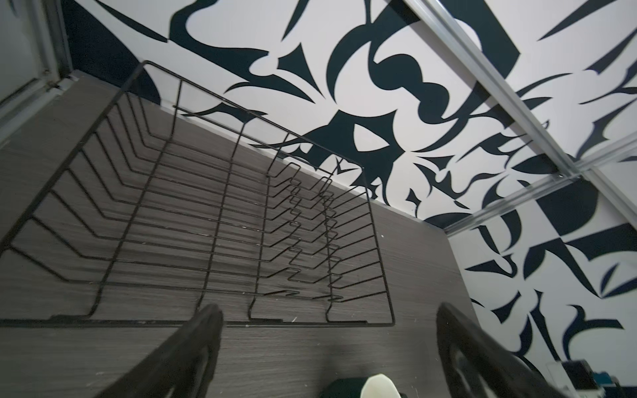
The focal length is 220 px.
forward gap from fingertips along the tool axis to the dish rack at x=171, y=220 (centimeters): 23.0
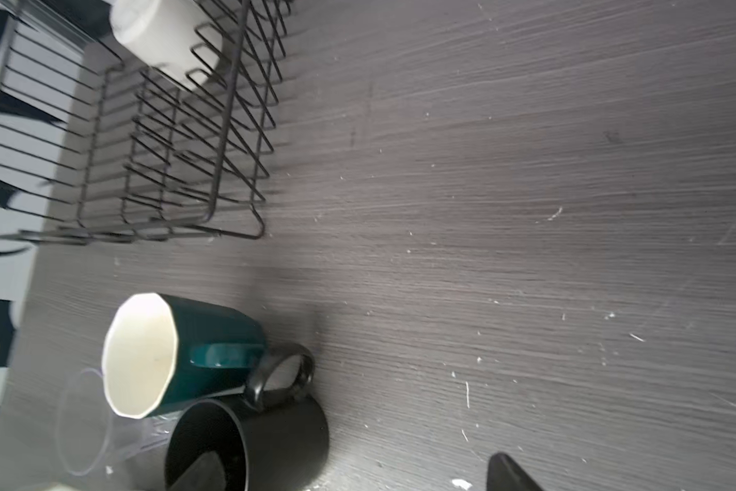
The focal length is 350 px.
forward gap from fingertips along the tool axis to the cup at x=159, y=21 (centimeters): 34.0
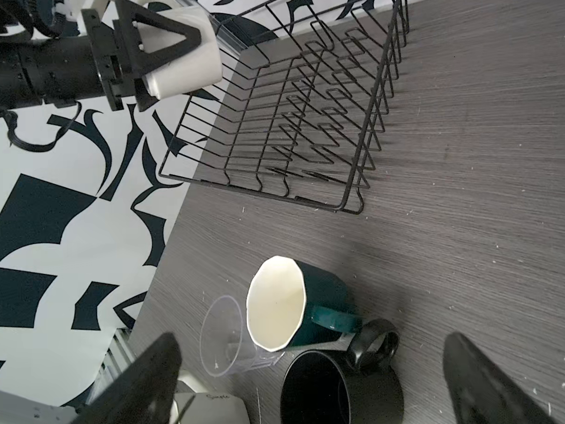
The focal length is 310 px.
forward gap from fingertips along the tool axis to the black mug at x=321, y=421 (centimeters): 11.2
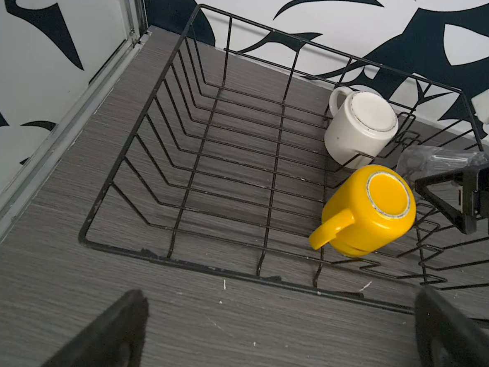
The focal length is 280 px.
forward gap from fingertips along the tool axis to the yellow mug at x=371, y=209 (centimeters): 16.2
